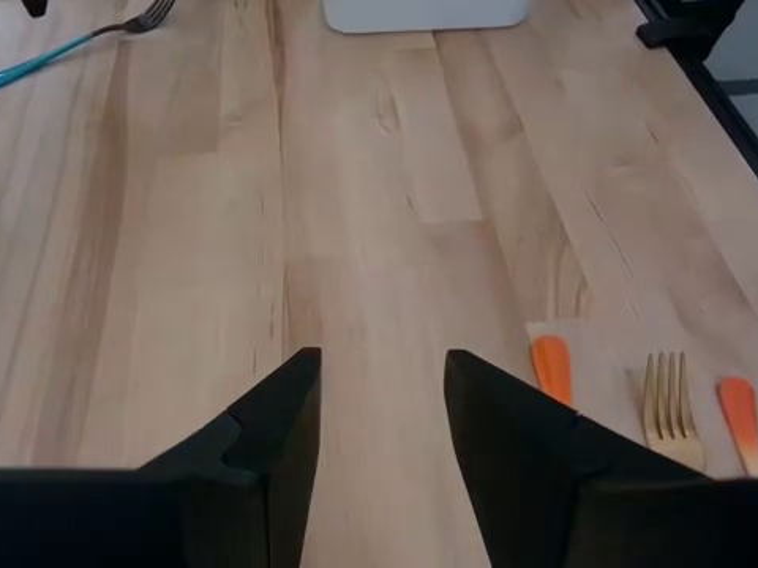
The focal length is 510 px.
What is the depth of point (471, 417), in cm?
9.0
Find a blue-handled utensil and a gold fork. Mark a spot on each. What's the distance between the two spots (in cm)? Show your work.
Blue-handled utensil: at (7, 73), depth ≈ 42.4 cm
Gold fork: at (670, 431), depth ≈ 26.8 cm
Offset in the image plane ≈ 52.3 cm
Depth offset = 42.4 − 26.8 = 15.6 cm
Straight-line distance = √(offset in the image plane² + depth offset²) = √(52.3² + 15.6²) = 54.6 cm
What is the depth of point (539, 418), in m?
0.07
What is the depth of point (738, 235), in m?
0.33
